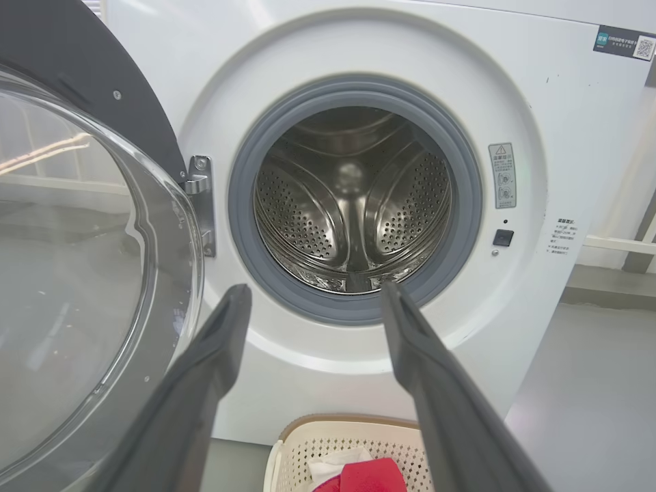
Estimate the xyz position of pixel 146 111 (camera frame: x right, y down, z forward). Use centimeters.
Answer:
(-16.8, -12.5, 29.7)

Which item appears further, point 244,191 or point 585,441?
point 585,441

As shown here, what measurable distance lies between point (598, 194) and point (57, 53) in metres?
0.545

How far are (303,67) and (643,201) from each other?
157.1cm

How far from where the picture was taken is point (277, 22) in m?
0.338

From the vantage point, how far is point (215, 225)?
0.450m

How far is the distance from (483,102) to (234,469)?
2.226ft

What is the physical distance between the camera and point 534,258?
1.423ft

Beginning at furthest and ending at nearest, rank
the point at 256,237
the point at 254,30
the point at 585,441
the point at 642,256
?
the point at 642,256 > the point at 585,441 > the point at 256,237 > the point at 254,30

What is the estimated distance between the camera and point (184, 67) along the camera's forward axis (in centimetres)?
35.8

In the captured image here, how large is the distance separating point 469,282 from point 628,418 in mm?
706

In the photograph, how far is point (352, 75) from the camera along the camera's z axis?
14.67 inches

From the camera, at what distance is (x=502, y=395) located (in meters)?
0.525

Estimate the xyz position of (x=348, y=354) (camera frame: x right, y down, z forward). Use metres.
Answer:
(0.031, 0.170, 0.531)

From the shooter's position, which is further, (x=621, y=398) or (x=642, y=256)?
(x=642, y=256)

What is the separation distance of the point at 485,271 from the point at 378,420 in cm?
29.1

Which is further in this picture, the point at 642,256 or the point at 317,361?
the point at 642,256

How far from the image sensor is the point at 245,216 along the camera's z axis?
446 mm

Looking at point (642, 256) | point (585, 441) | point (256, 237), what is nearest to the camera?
point (256, 237)

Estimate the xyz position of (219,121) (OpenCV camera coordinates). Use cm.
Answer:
(-13.2, -15.1, 39.8)

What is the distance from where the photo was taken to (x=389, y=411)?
545 millimetres

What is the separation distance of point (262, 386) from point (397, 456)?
245mm

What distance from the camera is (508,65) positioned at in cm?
34.9
